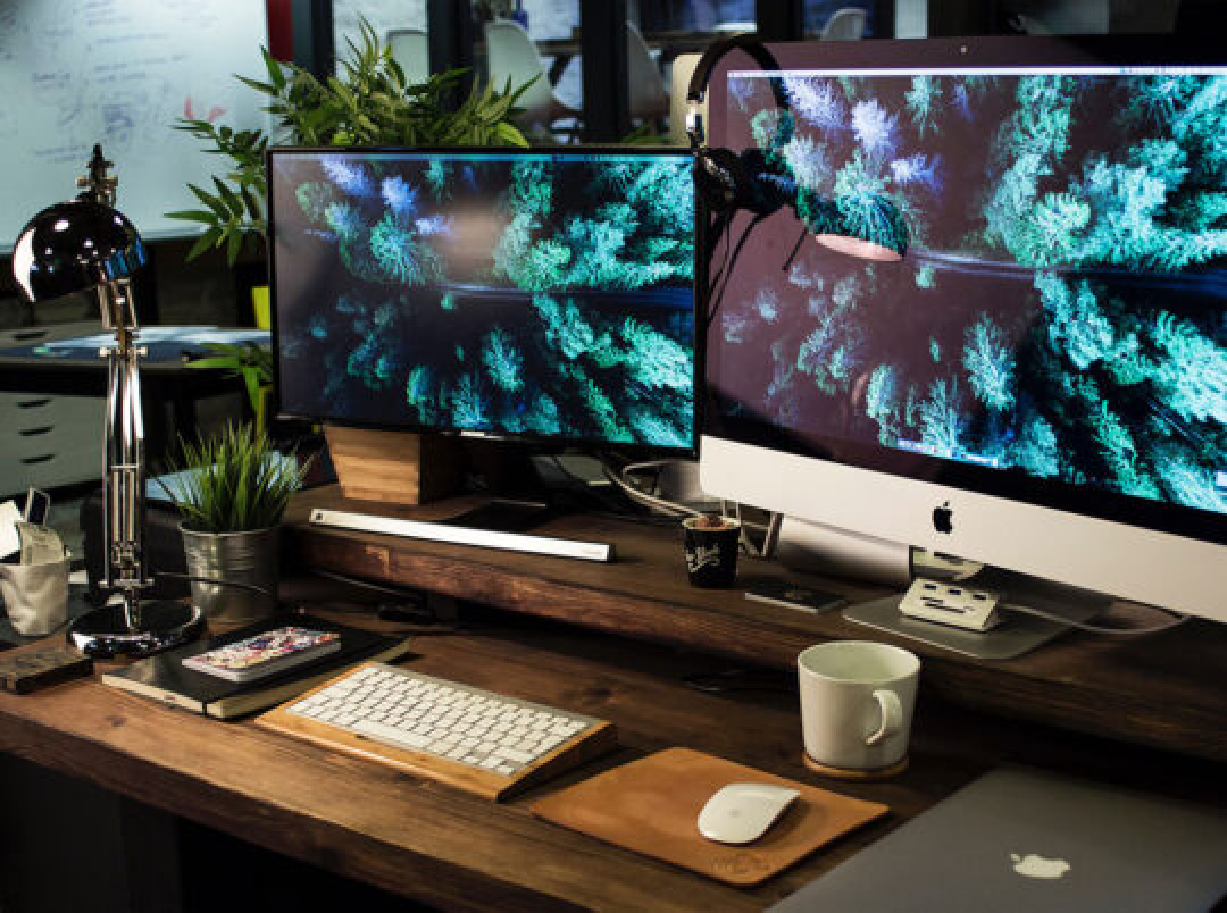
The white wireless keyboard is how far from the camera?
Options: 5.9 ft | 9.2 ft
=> 5.9 ft
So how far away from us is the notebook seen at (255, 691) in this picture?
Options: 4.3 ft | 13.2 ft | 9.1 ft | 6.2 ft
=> 6.2 ft
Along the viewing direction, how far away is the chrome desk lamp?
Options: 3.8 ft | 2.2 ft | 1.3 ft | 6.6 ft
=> 6.6 ft
